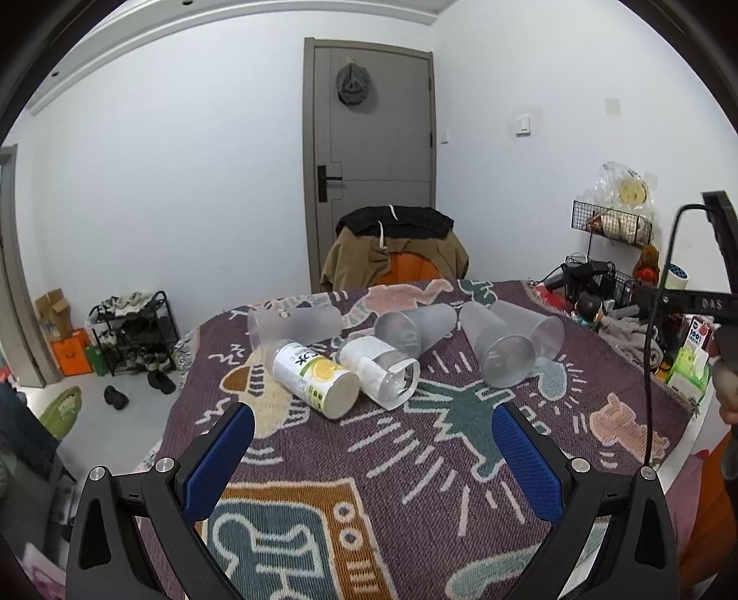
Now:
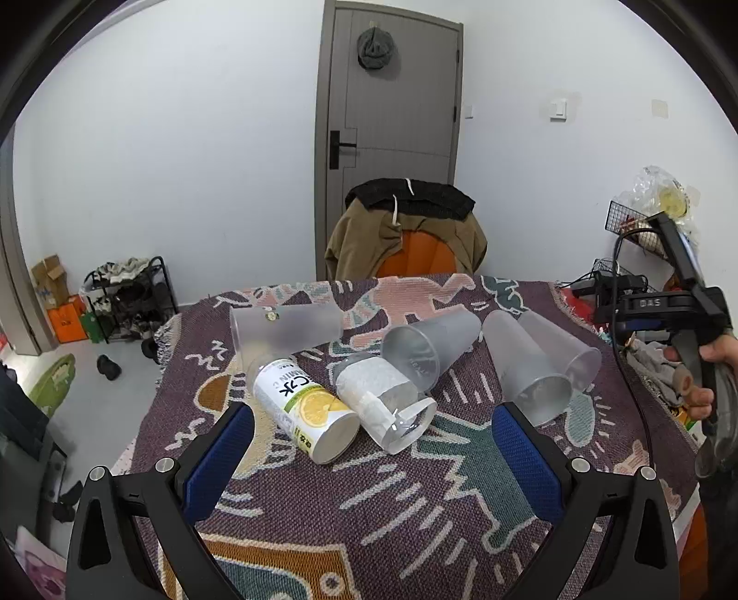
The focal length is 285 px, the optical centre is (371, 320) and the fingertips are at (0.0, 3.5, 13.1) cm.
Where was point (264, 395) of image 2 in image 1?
[282, 368]
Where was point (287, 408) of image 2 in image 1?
[301, 373]
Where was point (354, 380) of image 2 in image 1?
[352, 351]
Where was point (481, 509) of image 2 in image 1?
[467, 447]
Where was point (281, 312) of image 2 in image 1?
[291, 312]
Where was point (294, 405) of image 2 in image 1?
[307, 370]
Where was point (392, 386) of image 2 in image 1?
[383, 352]
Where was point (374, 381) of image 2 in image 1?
[369, 350]
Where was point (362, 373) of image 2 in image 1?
[359, 345]
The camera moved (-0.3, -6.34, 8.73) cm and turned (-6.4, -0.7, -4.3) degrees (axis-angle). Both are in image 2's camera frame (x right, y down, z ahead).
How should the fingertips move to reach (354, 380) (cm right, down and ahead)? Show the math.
Same point in image 1: (352, 351)
Lens distortion: small
Corrected for the turn = (352, 351) rotated by (6.4, 0.7, 4.3) degrees = (355, 318)
Shift in y = 318 - 380 = -62 px
Pixels from centre = 318 - 320 = -2 px
Depth = (focal length × move down - pixels from centre × move ahead) / shift = (285 × (-6.34) - (-2) × 8.73) / (-62) = (-1806.9 - (-17.46)) / (-62) = -1789.44 / (-62) = 28.9 cm
Right of the camera = (x - centre x) × depth / focal length = (354 - 371) × 28.9 / 285 = -1.7 cm
Down from the camera = (y - centre y) × depth / focal length = (380 - 320) × 28.9 / 285 = 6.1 cm
From the fingertips = (right, down, depth) - fingertips = (-1.7, 6.1, 28.9) - (0.0, 3.5, 13.1) = (-1.7, 2.6, 15.8) cm
Between the fingers? no
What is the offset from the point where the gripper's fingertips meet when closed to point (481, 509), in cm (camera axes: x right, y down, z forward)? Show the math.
Same point in image 1: (467, 447)
Lens distortion: too large to triangulate
Depth by eye ≈ 21.7 cm
Right of the camera ≈ 10.7 cm
Down from the camera ≈ 18.3 cm
From the fingertips = (right, down, depth) - fingertips = (10.7, 18.3, 21.7) - (0.0, 3.5, 13.1) = (10.7, 14.8, 8.6) cm
Between the fingers? no
